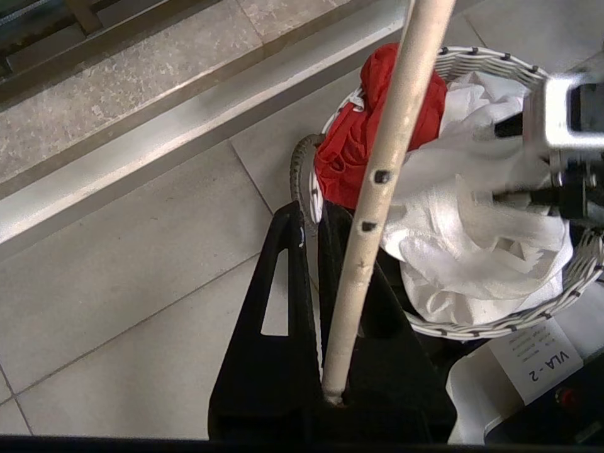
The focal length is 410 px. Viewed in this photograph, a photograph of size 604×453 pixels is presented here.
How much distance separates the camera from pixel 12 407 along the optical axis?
0.728 metres

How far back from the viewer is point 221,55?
0.578m

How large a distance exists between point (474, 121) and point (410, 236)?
0.134 metres

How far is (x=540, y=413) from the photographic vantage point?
1.859 feet

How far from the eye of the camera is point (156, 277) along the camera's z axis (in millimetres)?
787

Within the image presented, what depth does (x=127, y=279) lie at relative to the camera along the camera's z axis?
0.781m

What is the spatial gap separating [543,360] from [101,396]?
74.1 cm

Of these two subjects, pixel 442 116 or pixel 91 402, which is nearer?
pixel 442 116

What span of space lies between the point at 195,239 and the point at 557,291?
59.8cm

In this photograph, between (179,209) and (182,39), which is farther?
(179,209)

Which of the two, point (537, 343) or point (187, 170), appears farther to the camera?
point (187, 170)

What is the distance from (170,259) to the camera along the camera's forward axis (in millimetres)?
795

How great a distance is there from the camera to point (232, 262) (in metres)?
0.806

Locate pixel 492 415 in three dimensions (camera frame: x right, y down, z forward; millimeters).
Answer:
(253, 252, 560)

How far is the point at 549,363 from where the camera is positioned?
57.2 cm

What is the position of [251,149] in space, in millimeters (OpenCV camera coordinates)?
(-106, -159, 841)

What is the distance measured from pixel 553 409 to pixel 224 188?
0.645 m

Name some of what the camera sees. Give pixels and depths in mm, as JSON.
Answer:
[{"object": "red cloth", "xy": [355, 144], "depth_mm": 490}]
